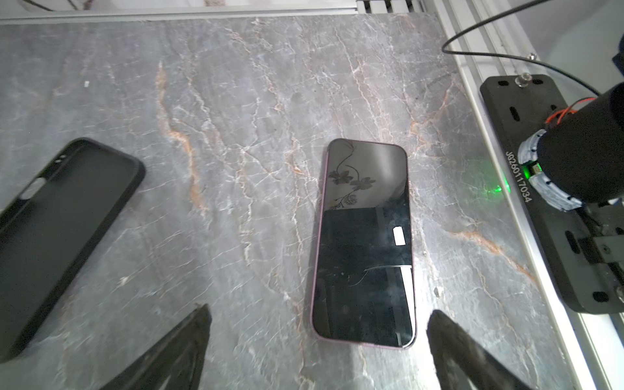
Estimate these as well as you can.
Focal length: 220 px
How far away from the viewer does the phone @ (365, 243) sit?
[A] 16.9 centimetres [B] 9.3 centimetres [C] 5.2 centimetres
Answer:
[A]
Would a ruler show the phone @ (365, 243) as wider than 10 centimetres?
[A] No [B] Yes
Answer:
[A]
